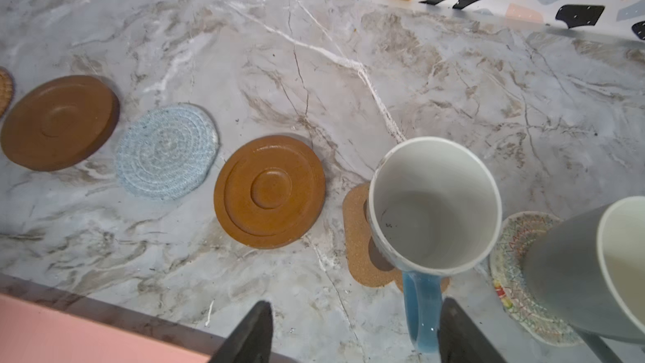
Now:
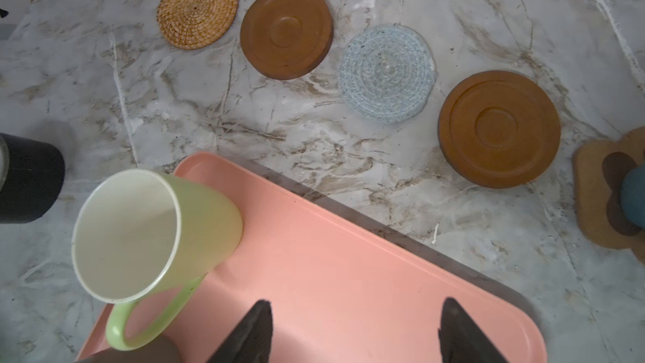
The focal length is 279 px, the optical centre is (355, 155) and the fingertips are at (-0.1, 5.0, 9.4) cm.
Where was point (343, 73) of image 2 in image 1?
[121, 155]
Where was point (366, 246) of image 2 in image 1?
[125, 348]
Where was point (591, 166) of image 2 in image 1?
[354, 210]
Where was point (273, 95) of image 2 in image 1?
[37, 189]
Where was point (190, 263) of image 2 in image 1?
out of view
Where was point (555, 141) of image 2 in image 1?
[322, 193]
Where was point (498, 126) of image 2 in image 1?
[273, 186]
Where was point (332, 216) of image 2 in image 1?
[84, 322]
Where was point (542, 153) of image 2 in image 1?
[310, 206]
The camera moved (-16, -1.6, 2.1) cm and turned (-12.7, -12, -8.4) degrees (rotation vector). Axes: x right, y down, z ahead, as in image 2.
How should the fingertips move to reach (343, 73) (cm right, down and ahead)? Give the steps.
Same point in image 1: (121, 155)
Lens distortion: small
Corrected for the turn = (121, 155) rotated by (12.7, 12, 8.4) degrees = (207, 69)
Parallax in x = 207 - 343 = -136 px
Pixels from centre = 207 - 355 = -148 px
Depth = (focal length * move right - pixels from centre * move ahead) / parallax = (279 * (-16) - (-148) * 2.1) / (-136) = (-4464 - (-310.8)) / (-136) = -4153.2 / (-136) = 30.5 cm
Right of the camera: about -1.3 cm
Down from the camera: about -8.4 cm
Offset = (right, down, depth) - fingertips = (-1.3, -8.4, 30.5) - (-0.1, 5.0, 9.4) = (-1.2, -13.4, 21.1) cm
Would the fingertips close on that exact spot? no
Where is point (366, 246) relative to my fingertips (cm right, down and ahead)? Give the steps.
Same point in image 1: (125, 348)
Lens distortion: small
Corrected for the turn = (125, 348) rotated by (12.7, 12, 8.4) degrees = (210, 227)
Parallax in x = 210 - 366 = -156 px
Pixels from centre = 210 - 355 = -145 px
Depth = (focal length * move right - pixels from centre * move ahead) / parallax = (279 * (-16) - (-145) * 2.1) / (-156) = (-4464 - (-304.5)) / (-156) = -4159.5 / (-156) = 26.7 cm
Right of the camera: about 1.0 cm
Down from the camera: about 8.1 cm
Offset = (right, down, depth) - fingertips = (1.0, 8.1, 26.7) - (-0.1, 5.0, 9.4) = (1.1, 3.1, 17.3) cm
Would the fingertips close on that exact spot? no
